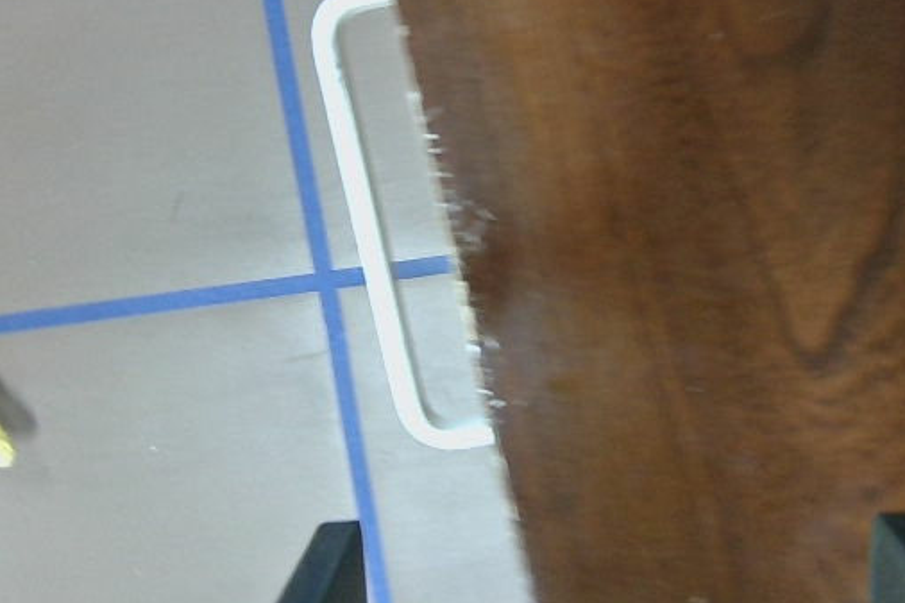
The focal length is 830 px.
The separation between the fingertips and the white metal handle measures 0.314 m.
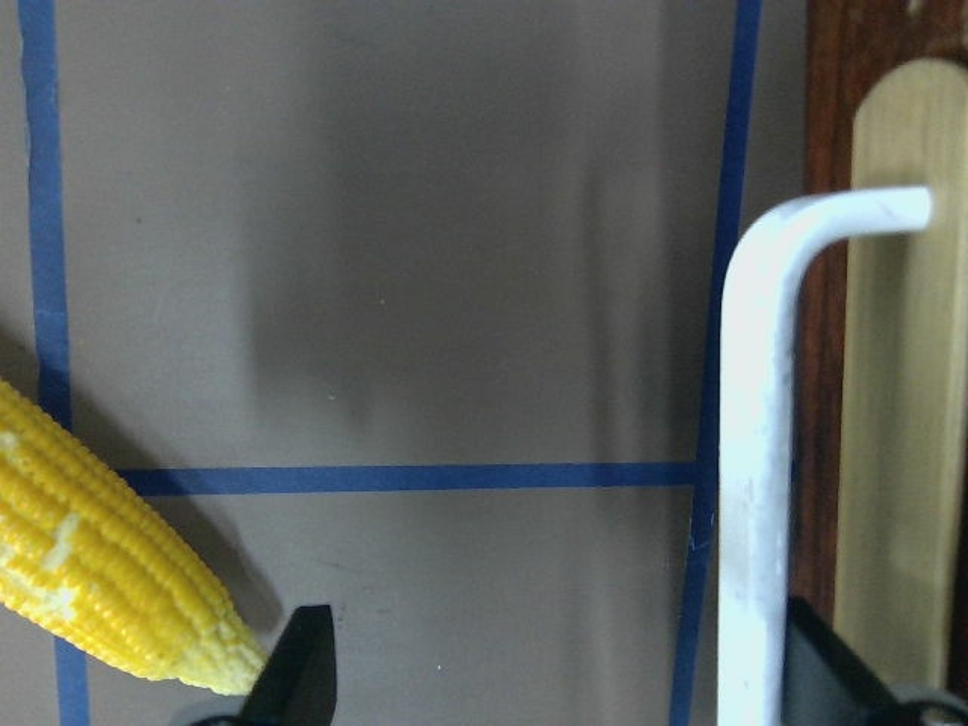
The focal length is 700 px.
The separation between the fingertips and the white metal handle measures 0.096 m.
